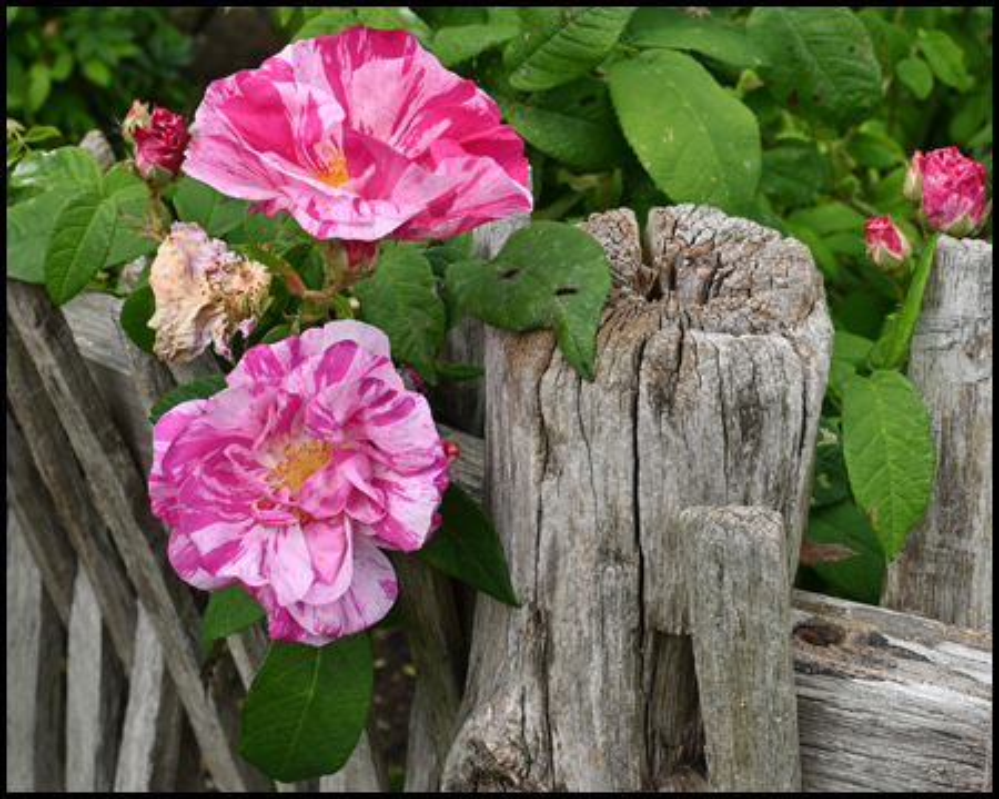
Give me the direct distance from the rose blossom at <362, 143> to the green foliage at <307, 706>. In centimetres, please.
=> 17.9 centimetres.
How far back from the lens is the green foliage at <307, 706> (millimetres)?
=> 501 millimetres.
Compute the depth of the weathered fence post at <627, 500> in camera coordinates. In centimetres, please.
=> 46.7 centimetres.
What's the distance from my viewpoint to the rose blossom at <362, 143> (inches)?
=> 16.5 inches.
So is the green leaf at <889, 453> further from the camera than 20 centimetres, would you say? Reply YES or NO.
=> YES.
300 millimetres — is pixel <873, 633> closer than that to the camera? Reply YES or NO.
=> NO.
